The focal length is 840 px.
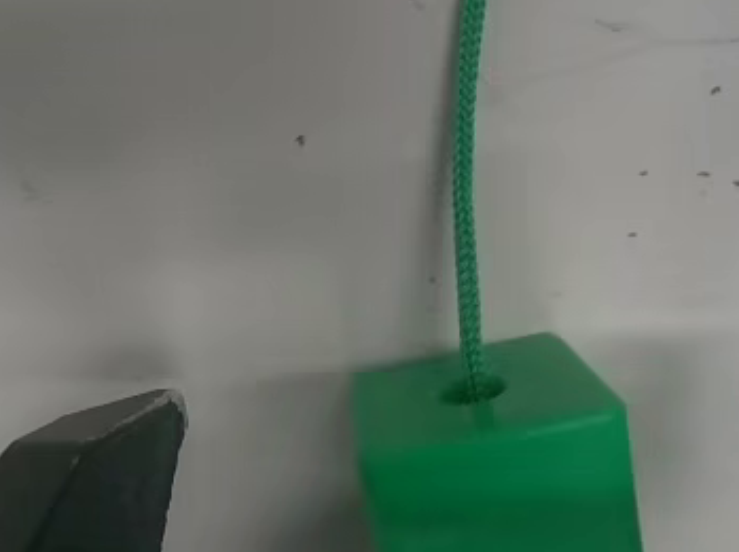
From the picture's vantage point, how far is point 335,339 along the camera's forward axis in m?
0.116

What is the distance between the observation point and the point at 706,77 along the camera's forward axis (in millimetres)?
111

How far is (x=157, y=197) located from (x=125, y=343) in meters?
0.020

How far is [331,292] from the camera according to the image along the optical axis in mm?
115

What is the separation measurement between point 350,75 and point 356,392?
41mm

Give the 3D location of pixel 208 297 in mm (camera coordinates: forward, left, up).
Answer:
(114, 22, -3)

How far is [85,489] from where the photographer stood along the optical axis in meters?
0.072

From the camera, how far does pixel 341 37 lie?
0.109m

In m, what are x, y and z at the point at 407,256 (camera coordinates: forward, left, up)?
(0.115, -0.005, 0.002)

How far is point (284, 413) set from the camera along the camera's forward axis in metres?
0.117

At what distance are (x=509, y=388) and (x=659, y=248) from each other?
34 millimetres

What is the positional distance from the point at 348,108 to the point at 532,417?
0.154 feet

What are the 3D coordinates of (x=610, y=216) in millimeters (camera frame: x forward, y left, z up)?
(115, -33, 8)

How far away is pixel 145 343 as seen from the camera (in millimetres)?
114

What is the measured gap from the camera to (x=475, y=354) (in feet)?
0.346

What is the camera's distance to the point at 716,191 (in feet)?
0.375

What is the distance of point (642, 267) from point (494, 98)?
0.032 meters

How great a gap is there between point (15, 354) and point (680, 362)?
0.093 meters
